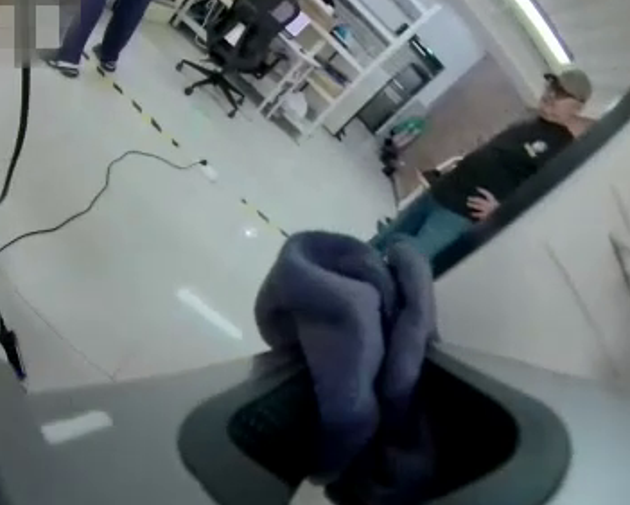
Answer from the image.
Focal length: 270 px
depth to the dark blue cloth seen at column 343, row 340 ... 0.09 metres
farther from lens, the spot at column 525, row 270 or the spot at column 176, row 20 ... The spot at column 176, row 20
nearer the camera, the spot at column 327, row 97 or the spot at column 160, row 193 ... The spot at column 160, row 193
estimated depth of the spot at column 167, row 220 ... 1.19 metres
